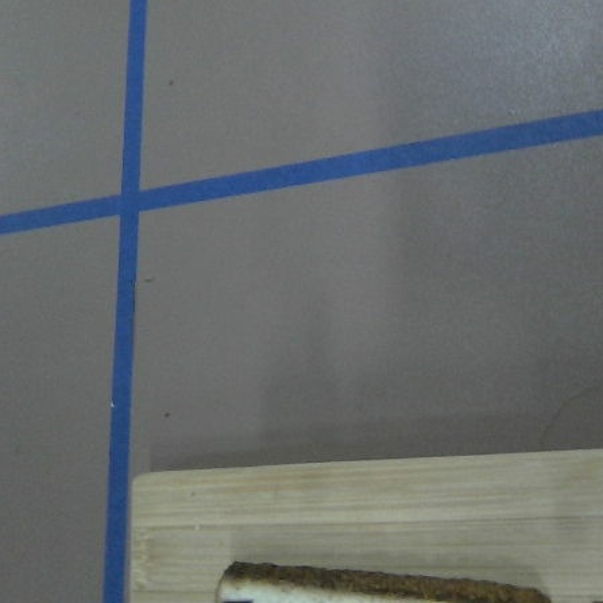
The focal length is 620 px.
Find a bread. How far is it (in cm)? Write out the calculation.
Position in the image: (247, 582)
Edge pixels: (221, 582), (491, 582)
Size in the image = 491 - 221 = 270 px
Real size: about 9.0 cm
Distance from the camera = focal length * real size / size in the image = 620 * 9.0 / 270 = 20.7 cm
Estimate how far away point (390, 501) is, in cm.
21.5
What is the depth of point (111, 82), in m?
0.313
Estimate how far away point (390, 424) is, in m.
0.238
